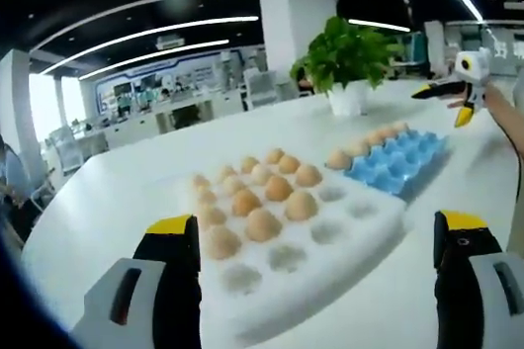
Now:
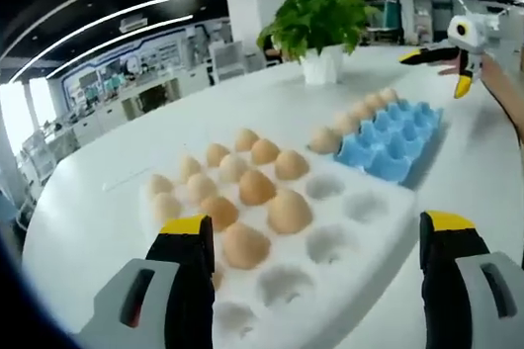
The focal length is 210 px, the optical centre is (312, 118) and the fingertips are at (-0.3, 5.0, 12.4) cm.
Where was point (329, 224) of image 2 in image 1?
[331, 217]
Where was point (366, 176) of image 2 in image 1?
[367, 188]
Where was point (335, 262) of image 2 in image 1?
[330, 244]
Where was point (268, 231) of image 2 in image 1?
[283, 219]
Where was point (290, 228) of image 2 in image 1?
[299, 217]
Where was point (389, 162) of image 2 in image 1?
[389, 179]
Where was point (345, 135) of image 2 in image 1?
[356, 157]
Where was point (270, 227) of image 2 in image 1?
[285, 216]
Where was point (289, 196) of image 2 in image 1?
[303, 196]
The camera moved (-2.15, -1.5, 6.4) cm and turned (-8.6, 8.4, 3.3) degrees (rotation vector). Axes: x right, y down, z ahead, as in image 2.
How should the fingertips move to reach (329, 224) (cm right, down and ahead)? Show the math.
Match in image 1: (331, 217)
Lens distortion: small
Corrected for the turn = (331, 217) rotated by (8.6, -8.4, -3.3) degrees = (304, 180)
Disparity in y = 180 - 224 = -44 px
Pixels from centre = 180 - 118 = 62 px
Depth = (focal length * move down - pixels from centre * move ahead) / disparity = (210 * (-1.5) - 62 * 6.4) / (-44) = (-315 - 396.8) / (-44) = -711.8 / (-44) = 16.2 cm
Right of the camera: about 1.4 cm
Down from the camera: about 9.0 cm
Offset = (right, down, depth) - fingertips = (1.4, 9.0, 16.2) - (-0.3, 5.0, 12.4) = (1.7, 4.0, 3.8) cm
Between the fingers? no
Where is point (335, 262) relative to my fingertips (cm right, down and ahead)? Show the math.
Match in image 1: (330, 244)
Lens distortion: too large to triangulate
Depth by eye: about 13.0 cm
Right of the camera: about 1.7 cm
Down from the camera: about 10.8 cm
Offset = (right, down, depth) - fingertips = (1.7, 10.8, 13.0) - (-0.3, 5.0, 12.4) = (2.0, 5.8, 0.6) cm
Between the fingers? no
